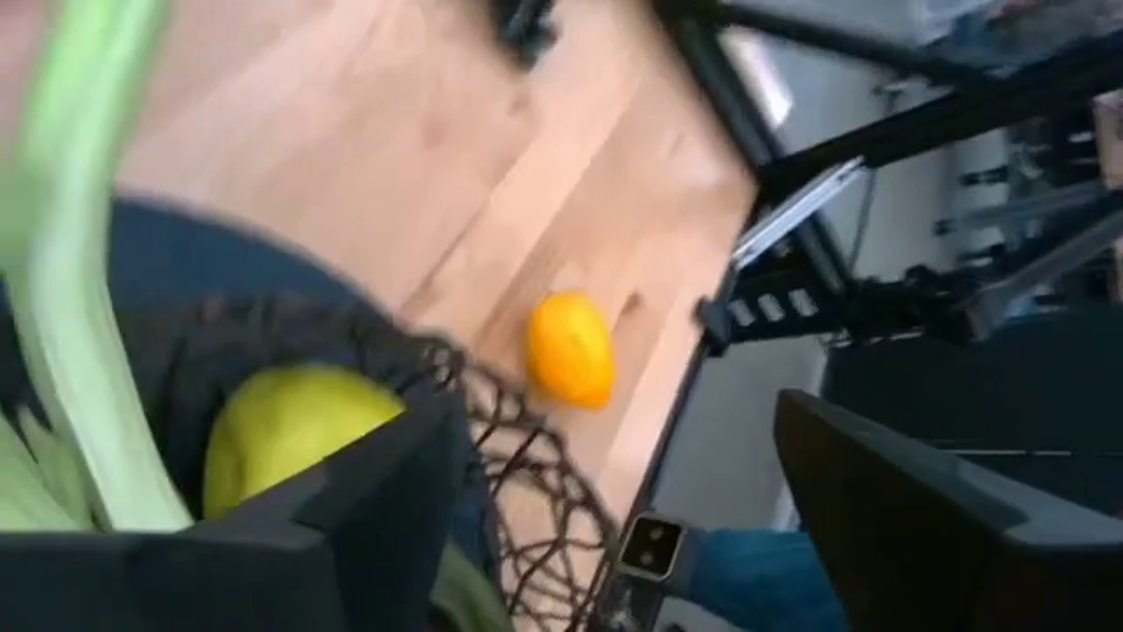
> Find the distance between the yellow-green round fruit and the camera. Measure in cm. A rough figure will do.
19 centimeters.
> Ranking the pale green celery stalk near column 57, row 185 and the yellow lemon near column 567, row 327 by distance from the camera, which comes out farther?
The yellow lemon.
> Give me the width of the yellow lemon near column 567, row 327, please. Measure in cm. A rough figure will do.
5 centimeters.
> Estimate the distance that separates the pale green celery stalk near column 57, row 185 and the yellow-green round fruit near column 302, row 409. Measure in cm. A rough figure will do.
10 centimeters.
